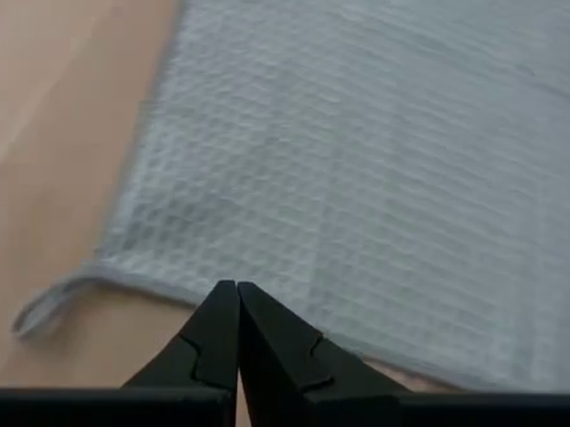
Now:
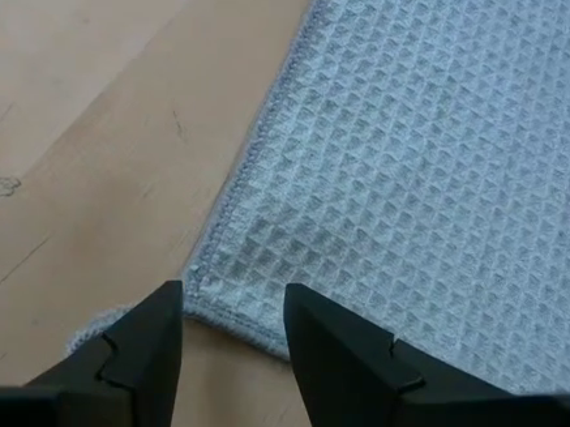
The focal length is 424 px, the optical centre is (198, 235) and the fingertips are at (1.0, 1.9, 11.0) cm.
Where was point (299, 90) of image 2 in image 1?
[162, 106]
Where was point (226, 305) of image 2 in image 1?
[123, 269]
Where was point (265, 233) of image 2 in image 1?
[145, 214]
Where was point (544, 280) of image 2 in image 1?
[382, 209]
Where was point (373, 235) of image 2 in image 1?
[234, 200]
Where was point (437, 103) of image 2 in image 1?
[276, 92]
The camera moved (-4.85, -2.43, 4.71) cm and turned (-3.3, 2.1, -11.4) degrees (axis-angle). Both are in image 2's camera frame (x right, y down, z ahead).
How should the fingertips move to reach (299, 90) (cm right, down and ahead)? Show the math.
In image 1: (162, 106)
Lens distortion: small
With the camera's turn undone = (162, 106) rotated by (3.3, -2.1, 11.4) degrees = (175, 72)
Shift in x = 175 - 299 = -124 px
Pixels from centre = 175 - 198 = -23 px
Depth = (focal length * move right - pixels from centre * move ahead) / shift = (424 * (-4.85) - (-23) * 4.71) / (-124) = (-2056.4 - (-108.33)) / (-124) = -1948.07 / (-124) = 15.7 cm
Right of the camera = (x - centre x) * depth / focal length = (299 - 198) * 15.7 / 424 = 3.7 cm
Down from the camera = (y - centre y) * depth / focal length = (90 - 235) * 15.7 / 424 = -5.4 cm
Offset = (right, down, depth) - fingertips = (3.7, -5.4, 15.7) - (1.0, 1.9, 11.0) = (2.7, -7.3, 4.7) cm
Between the fingers? no
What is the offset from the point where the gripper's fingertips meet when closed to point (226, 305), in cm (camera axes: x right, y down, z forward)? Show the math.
In image 1: (123, 269)
Lens distortion: small
With the camera's turn undone = (123, 269) rotated by (3.3, -2.1, 11.4) degrees = (104, 228)
Shift in x = 104 - 226 = -122 px
Pixels from centre = 104 - 198 = -94 px
Depth = (focal length * move right - pixels from centre * move ahead) / shift = (424 * (-4.85) - (-94) * 4.71) / (-122) = (-2056.4 - (-442.74)) / (-122) = -1613.66 / (-122) = 13.2 cm
Right of the camera = (x - centre x) * depth / focal length = (226 - 198) * 13.2 / 424 = 0.9 cm
Down from the camera = (y - centre y) * depth / focal length = (305 - 235) * 13.2 / 424 = 2.2 cm
Offset = (right, down, depth) - fingertips = (0.9, 2.2, 13.2) - (1.0, 1.9, 11.0) = (-0.1, 0.3, 2.2) cm
Between the fingers? no
